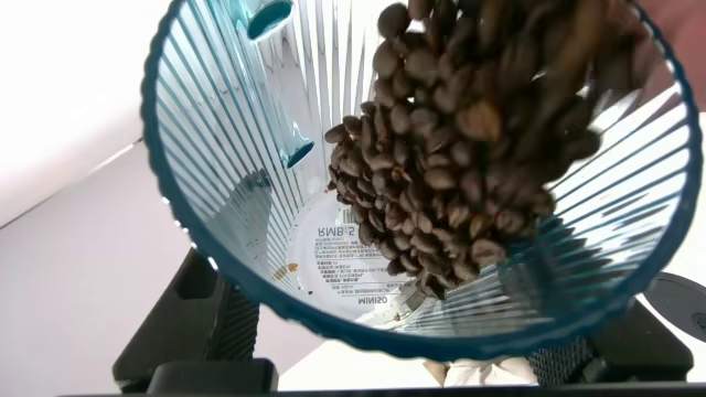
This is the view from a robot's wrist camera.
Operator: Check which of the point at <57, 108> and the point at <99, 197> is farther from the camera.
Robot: The point at <99, 197>.
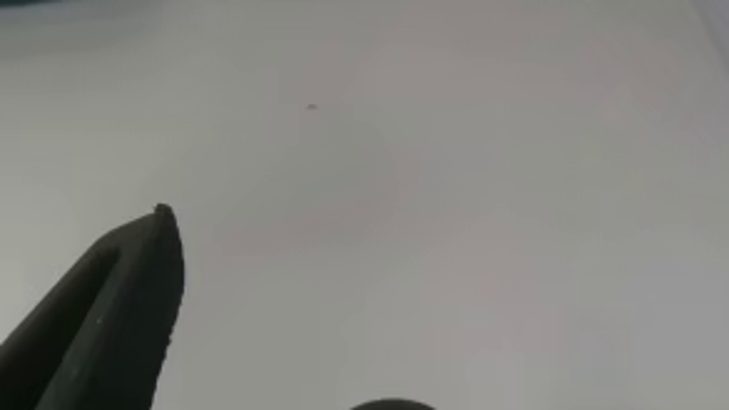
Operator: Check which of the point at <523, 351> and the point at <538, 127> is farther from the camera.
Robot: The point at <538, 127>.
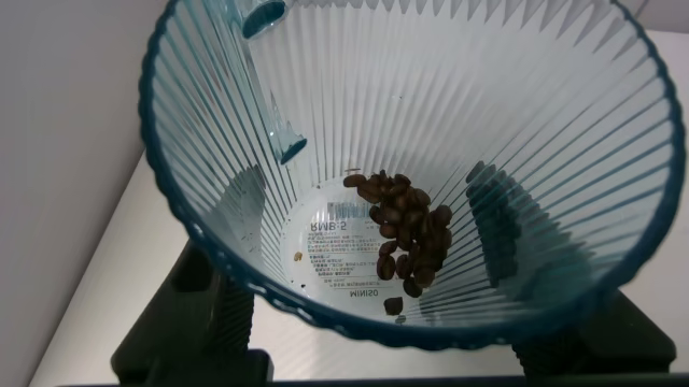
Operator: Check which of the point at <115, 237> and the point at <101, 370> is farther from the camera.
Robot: The point at <115, 237>.
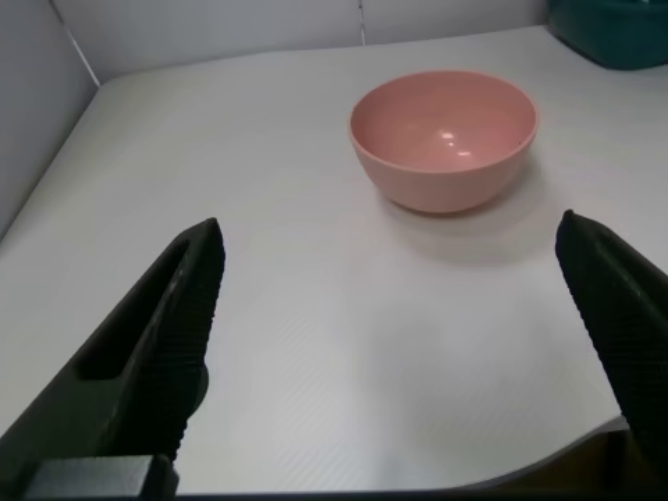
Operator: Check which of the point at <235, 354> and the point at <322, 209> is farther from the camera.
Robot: The point at <322, 209>.
